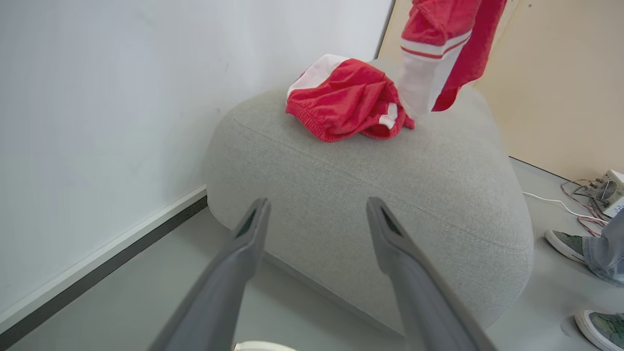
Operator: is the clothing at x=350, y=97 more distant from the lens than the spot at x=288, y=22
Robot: no
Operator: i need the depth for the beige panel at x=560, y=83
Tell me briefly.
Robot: Estimated at 103.6 cm.
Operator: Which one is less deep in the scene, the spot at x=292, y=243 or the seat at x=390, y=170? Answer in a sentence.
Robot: It's the seat at x=390, y=170.
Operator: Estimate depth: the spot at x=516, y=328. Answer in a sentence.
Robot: The camera is 55.1 cm from the spot at x=516, y=328.
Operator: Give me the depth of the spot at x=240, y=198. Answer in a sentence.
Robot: The camera is 41.7 cm from the spot at x=240, y=198.
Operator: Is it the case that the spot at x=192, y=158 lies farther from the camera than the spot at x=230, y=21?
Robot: yes
